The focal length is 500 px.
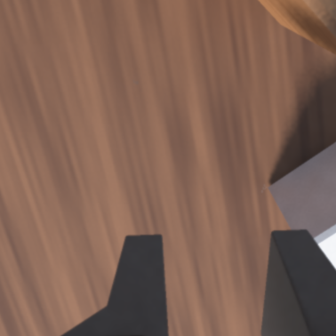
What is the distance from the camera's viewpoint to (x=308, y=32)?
99 mm

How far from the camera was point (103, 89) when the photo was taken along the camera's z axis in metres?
0.134

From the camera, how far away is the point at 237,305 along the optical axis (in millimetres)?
168

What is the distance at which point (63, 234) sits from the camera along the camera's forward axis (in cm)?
15.2

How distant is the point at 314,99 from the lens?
5.48 inches

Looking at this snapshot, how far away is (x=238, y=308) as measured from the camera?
16.8cm
